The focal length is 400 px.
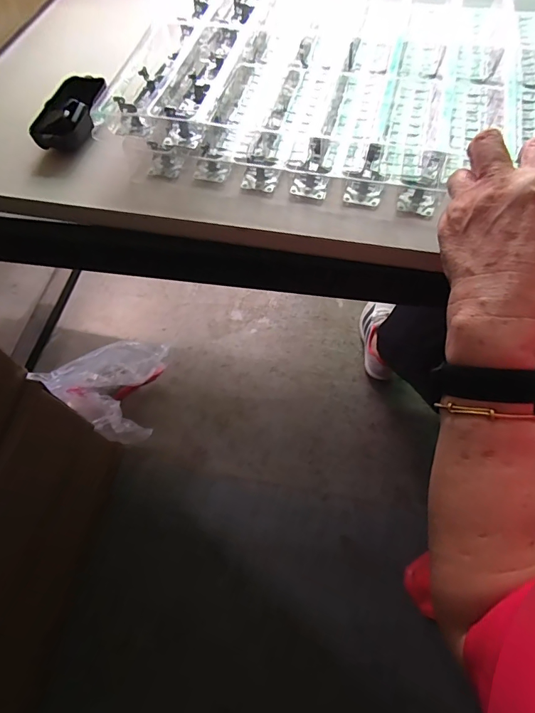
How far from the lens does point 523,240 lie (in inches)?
10.31

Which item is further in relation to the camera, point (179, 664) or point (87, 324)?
point (87, 324)

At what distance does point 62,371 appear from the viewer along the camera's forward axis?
1037 millimetres

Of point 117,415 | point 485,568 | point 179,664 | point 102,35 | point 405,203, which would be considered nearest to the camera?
point 485,568

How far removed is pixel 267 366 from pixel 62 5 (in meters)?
0.824

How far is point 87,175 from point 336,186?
0.261m

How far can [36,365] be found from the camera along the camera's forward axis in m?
1.110

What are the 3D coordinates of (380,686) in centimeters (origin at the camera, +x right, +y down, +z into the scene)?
(21.8, 63.9, 78.3)

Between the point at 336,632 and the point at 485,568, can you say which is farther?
the point at 336,632

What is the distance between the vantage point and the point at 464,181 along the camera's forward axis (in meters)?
0.304

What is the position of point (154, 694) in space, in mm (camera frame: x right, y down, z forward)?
(-209, 622, 745)

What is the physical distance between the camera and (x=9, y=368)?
0.607 metres

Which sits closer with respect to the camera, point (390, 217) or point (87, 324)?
point (390, 217)

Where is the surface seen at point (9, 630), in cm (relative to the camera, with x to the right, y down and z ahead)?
(-42.4, 45.0, 66.5)

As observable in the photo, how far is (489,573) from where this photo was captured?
0.257m

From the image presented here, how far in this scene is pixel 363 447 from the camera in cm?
99.1

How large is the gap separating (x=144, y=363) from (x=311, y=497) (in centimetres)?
53.9

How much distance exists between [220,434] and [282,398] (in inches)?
7.25

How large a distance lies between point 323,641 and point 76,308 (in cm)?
104.0

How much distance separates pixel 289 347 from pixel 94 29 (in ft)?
2.519

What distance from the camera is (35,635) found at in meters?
0.689

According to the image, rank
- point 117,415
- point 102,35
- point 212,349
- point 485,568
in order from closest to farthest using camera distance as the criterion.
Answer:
point 485,568, point 102,35, point 117,415, point 212,349

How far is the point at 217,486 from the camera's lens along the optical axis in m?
0.956
